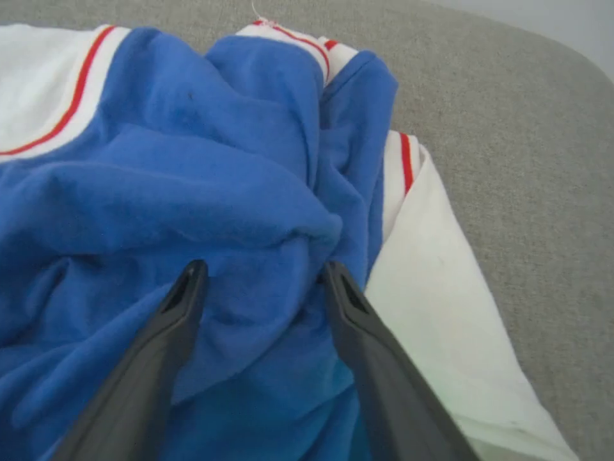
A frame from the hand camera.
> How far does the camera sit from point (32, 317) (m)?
0.09 metres
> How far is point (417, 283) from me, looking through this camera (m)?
0.13 metres
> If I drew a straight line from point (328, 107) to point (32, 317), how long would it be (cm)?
14 centimetres
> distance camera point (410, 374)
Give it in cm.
7 centimetres
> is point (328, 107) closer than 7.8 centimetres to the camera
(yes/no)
no
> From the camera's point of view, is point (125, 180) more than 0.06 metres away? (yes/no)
yes
